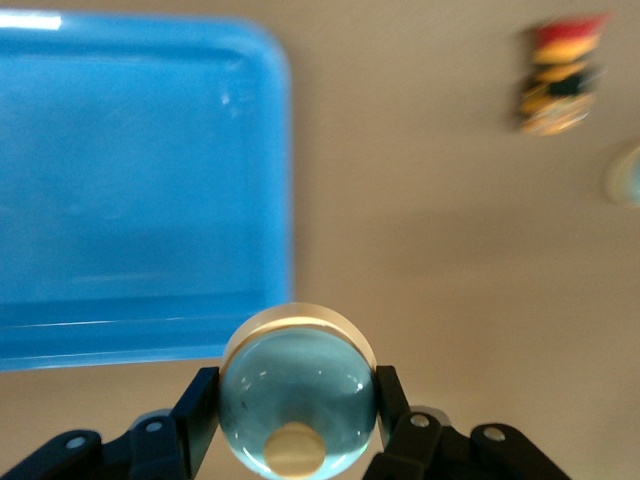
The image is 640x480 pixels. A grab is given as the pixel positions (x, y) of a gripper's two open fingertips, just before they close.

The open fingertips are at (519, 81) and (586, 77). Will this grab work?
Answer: Yes

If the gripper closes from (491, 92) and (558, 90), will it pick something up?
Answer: No

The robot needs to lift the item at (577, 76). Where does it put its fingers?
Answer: [[545, 135], [576, 10]]

